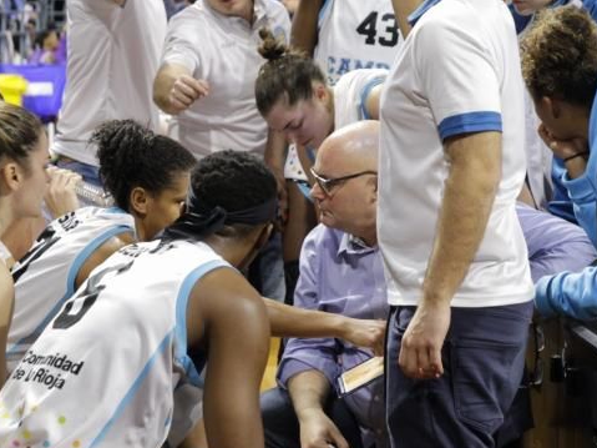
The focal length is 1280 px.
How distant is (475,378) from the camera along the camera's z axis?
2.35 meters

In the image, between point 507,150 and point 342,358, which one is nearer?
point 507,150

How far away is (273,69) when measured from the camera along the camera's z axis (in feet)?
11.9

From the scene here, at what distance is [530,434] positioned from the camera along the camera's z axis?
9.41 ft

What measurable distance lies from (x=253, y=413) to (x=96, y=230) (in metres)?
0.73

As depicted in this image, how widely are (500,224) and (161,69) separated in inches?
70.2

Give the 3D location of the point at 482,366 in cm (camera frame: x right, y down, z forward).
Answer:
(34, 26, 234)

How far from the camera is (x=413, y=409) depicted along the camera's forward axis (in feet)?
7.82

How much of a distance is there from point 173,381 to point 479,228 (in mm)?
608

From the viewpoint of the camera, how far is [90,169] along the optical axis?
399 cm

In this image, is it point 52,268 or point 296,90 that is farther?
point 296,90

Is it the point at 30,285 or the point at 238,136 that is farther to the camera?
the point at 238,136

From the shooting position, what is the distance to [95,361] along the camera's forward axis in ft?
7.25

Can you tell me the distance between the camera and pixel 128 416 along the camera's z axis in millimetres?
2236

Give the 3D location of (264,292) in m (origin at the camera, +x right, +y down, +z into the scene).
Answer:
(-0.11, 0.23, 4.25)

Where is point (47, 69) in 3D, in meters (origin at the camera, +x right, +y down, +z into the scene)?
(-2.36, -1.46, 12.12)

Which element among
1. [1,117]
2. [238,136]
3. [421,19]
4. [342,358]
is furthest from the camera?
[238,136]

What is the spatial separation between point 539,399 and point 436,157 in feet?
2.64

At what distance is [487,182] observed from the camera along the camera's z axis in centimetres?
218

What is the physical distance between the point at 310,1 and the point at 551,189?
3.21ft

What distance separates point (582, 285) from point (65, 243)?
110 centimetres

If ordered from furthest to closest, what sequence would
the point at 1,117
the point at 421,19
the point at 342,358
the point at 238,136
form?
the point at 238,136
the point at 342,358
the point at 1,117
the point at 421,19

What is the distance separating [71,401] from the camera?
2.19 metres
